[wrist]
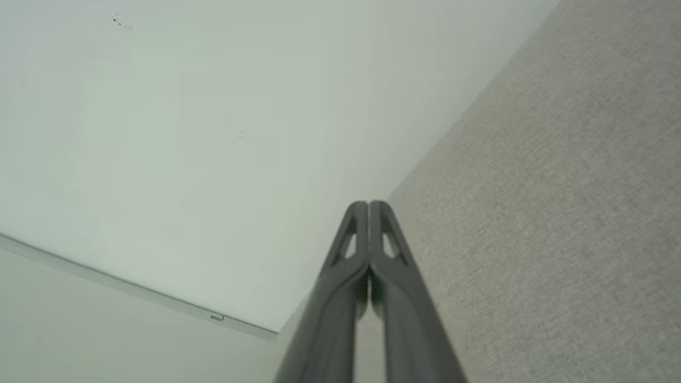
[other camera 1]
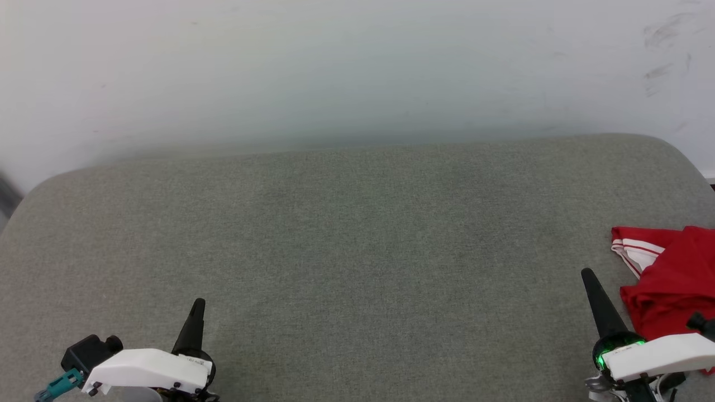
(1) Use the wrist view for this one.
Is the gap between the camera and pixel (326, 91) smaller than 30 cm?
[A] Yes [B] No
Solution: [B]
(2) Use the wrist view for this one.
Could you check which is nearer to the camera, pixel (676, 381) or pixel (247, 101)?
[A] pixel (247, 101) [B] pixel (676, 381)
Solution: [B]
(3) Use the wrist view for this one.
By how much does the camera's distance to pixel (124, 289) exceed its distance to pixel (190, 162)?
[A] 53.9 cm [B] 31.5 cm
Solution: [B]
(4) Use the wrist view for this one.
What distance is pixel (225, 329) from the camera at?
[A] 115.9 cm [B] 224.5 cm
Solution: [A]
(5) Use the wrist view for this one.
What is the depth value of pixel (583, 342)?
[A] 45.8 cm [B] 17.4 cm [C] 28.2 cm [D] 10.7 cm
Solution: [B]
